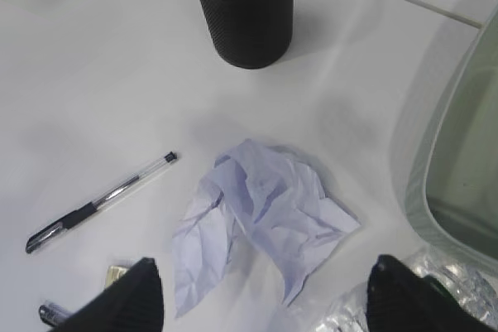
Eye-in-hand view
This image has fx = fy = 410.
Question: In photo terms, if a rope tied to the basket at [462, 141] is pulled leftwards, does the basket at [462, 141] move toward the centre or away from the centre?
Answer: Toward the centre

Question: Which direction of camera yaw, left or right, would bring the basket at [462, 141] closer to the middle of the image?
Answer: Right

